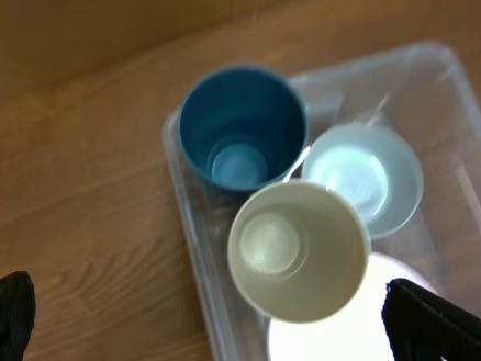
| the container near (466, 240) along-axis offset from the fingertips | 236 millimeters |
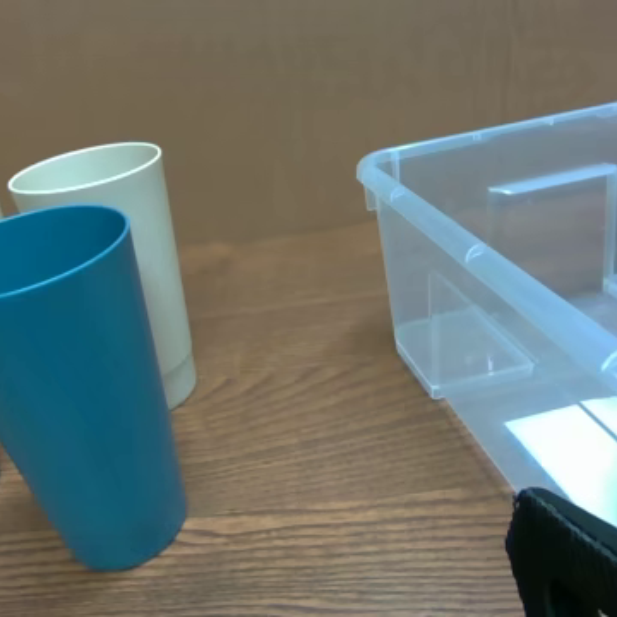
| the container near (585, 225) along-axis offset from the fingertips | 316 millimeters |
